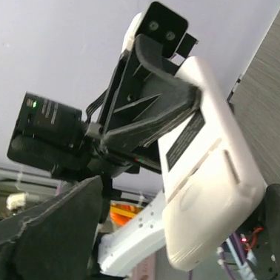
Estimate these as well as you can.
Could you check which is nearer to the camera, point (199, 86) or the wider white remote at (205, 157)?
Options: point (199, 86) | the wider white remote at (205, 157)
the wider white remote at (205, 157)

Less than 7cm between the lens and point (76, 212)?
Options: No | Yes
No

Which is at less depth: point (211, 267) or point (92, 216)?
Options: point (211, 267) | point (92, 216)
point (92, 216)

